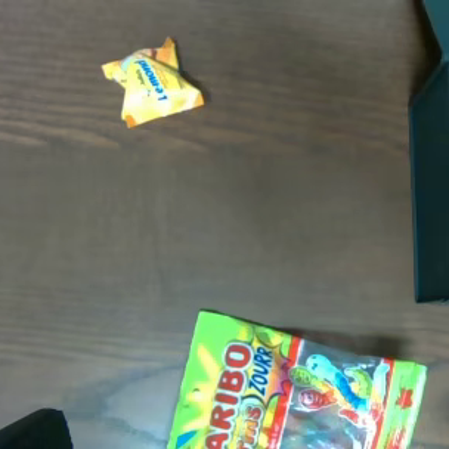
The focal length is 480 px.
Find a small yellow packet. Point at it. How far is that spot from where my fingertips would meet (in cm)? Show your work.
Where the fingertips would meet: at (283, 436), depth ≈ 9.5 cm
Small yellow packet: at (163, 95), depth ≈ 38.0 cm
Ahead = object depth - fingertip depth = 38.0 - 9.5 = 28.5 cm
Right of the fingertips ≈ -9.8 cm
Down from the fingertips ≈ -17.0 cm
Straight-line distance = √(ahead² + right² + down²) = √(28.5² + (-9.8)² + (-17.0)²) = 34.6 cm
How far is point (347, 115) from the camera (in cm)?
43.0
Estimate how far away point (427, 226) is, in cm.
39.7
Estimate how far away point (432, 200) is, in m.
0.39
